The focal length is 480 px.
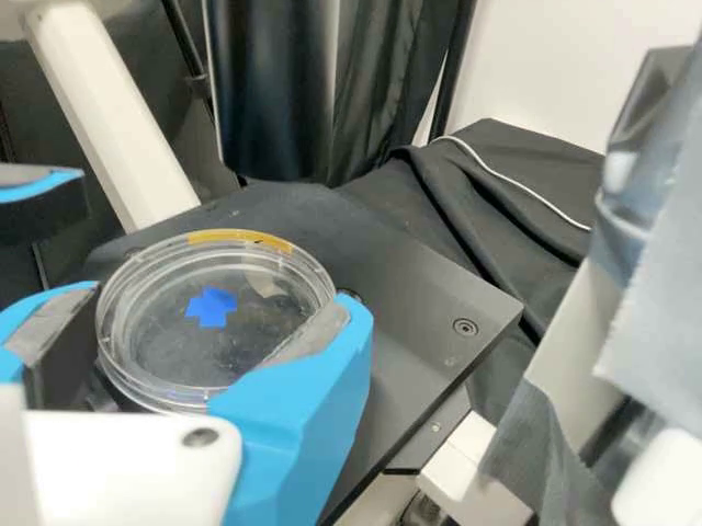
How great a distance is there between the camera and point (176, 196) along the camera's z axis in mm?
308

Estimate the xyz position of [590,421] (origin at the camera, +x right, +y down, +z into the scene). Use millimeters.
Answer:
(61, 41, 126)

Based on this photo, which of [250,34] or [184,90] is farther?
[184,90]

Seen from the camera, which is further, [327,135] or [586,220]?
[586,220]

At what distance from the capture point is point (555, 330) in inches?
4.78

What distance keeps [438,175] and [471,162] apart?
93mm

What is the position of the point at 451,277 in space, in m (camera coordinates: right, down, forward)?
(0.055, 0.009, 0.274)

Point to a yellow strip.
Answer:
(238,237)

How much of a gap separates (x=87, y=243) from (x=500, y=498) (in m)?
0.965

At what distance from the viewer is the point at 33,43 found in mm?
290

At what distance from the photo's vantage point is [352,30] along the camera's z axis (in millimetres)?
1030

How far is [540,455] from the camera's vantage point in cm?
14.4

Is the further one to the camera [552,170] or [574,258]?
[552,170]

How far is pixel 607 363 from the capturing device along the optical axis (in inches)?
3.59

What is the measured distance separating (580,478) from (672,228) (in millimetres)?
74

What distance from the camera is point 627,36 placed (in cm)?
76.3

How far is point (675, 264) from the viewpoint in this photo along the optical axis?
0.264 feet

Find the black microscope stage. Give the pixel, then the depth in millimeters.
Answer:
(423, 312), 251 millimeters
